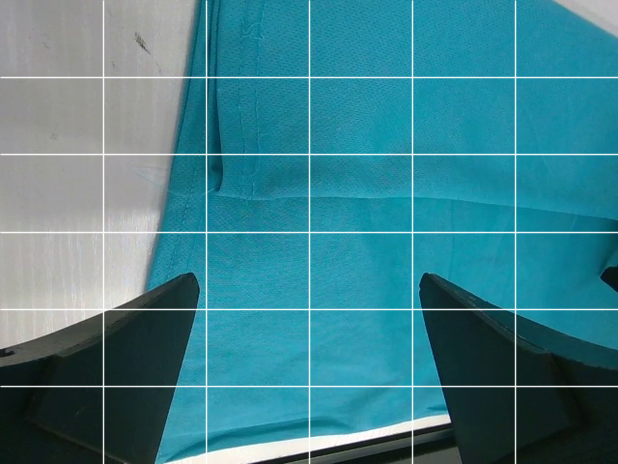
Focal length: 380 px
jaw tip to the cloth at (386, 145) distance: 9.5 cm.
